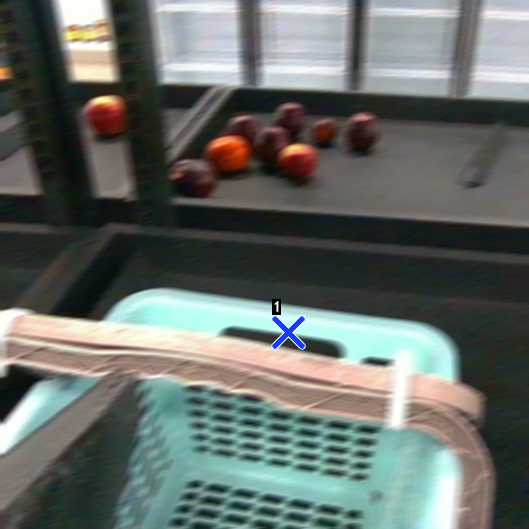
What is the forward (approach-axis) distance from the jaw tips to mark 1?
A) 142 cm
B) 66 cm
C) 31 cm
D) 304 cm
C
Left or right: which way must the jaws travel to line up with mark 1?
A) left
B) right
A
